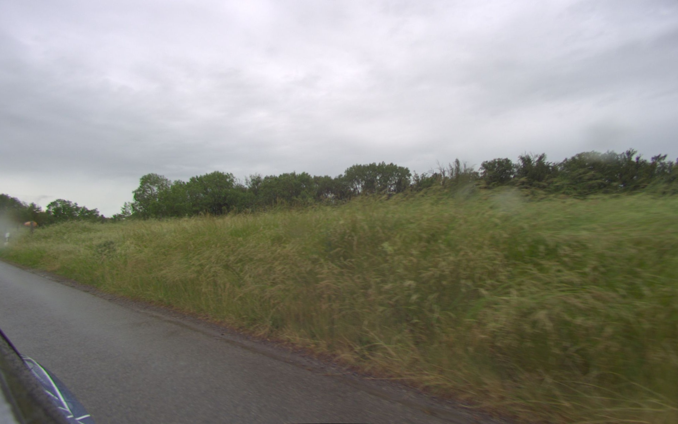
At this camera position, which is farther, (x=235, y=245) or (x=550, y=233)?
(x=235, y=245)

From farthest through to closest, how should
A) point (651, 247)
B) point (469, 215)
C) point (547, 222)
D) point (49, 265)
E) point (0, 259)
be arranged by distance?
1. point (0, 259)
2. point (49, 265)
3. point (469, 215)
4. point (547, 222)
5. point (651, 247)

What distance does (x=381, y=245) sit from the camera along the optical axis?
17.7 feet

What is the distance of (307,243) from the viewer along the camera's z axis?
5.84 m

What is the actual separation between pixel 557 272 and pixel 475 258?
795 mm

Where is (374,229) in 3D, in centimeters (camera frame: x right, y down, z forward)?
(64, 28, 549)

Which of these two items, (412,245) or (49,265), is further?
(49,265)

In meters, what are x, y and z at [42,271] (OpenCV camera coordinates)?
(-9.59, 1.95, 11.60)

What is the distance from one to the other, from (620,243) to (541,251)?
2.47ft

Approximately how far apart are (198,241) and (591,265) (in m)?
7.39

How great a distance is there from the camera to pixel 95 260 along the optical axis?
31.2 feet

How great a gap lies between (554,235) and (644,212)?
1030 mm

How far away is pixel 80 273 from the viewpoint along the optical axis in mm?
9972

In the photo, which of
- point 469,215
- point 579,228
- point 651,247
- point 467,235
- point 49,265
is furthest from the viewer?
point 49,265

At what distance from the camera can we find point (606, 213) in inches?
159

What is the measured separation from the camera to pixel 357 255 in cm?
531

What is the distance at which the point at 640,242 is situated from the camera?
3.10 meters

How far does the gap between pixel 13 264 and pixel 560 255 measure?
59.7 ft

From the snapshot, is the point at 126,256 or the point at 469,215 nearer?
the point at 469,215

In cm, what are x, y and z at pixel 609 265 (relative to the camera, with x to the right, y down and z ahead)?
(254, 49, 324)

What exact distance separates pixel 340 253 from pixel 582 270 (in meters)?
3.22

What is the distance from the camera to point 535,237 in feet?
12.8

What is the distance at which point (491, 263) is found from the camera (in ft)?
12.2
